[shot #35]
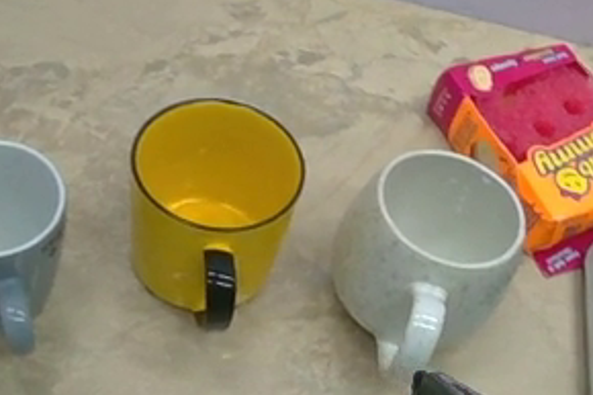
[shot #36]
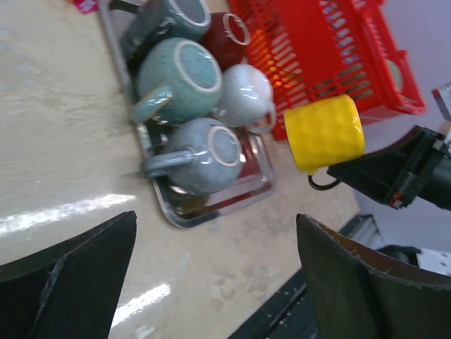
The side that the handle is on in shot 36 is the left.
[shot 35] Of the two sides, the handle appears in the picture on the right.
